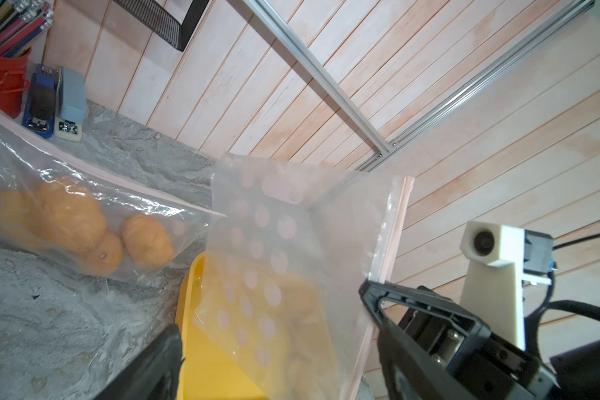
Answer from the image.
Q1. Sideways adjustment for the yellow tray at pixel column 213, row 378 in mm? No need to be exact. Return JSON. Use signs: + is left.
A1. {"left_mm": 107}

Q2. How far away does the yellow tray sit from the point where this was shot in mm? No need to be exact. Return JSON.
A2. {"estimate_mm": 373}

